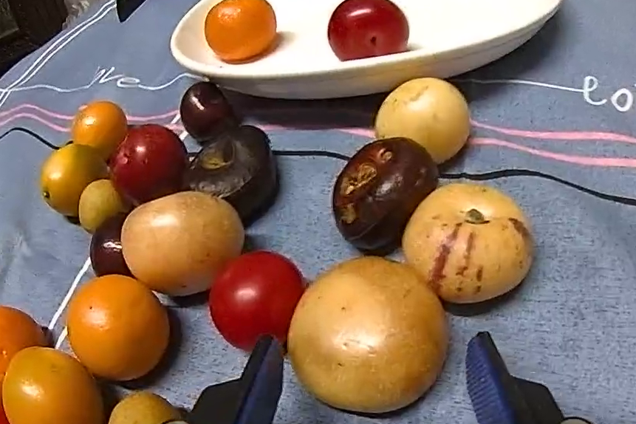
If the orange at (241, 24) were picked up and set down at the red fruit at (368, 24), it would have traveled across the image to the right.
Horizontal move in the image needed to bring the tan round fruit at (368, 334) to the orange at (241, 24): left.
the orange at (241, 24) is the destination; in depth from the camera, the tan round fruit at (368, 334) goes farther
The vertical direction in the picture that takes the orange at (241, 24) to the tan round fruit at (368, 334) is down.
